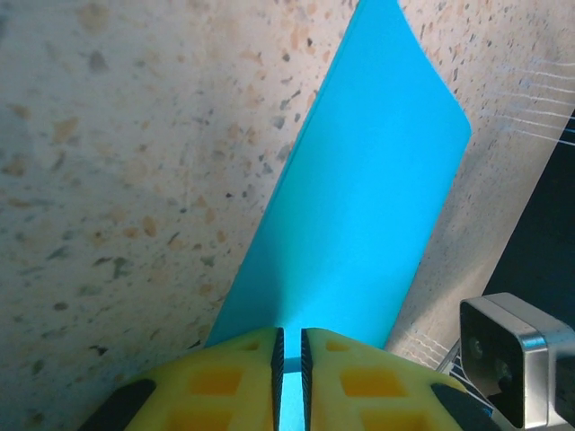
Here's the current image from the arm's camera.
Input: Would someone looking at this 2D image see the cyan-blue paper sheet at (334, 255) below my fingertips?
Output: no
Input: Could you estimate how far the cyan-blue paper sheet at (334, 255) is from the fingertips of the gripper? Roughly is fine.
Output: 3 cm
